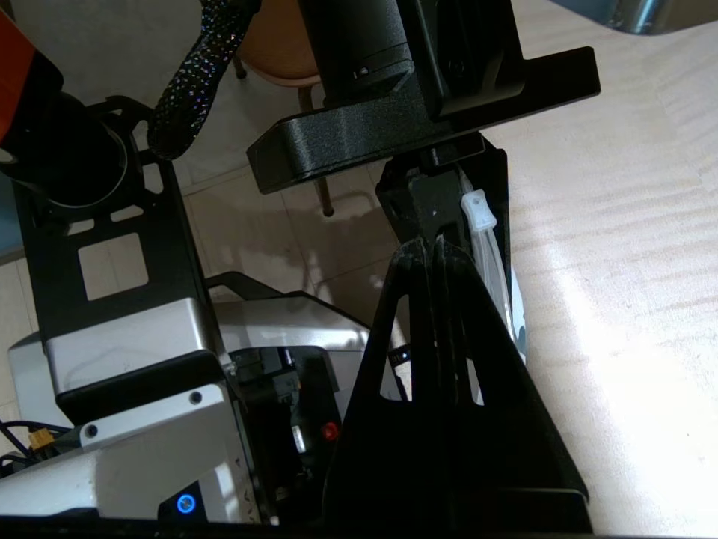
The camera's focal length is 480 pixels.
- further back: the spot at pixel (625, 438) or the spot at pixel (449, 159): the spot at pixel (625, 438)
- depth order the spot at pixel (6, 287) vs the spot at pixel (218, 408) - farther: the spot at pixel (6, 287)
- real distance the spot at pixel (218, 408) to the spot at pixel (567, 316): 30.7 centimeters
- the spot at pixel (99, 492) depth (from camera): 22.0 centimeters
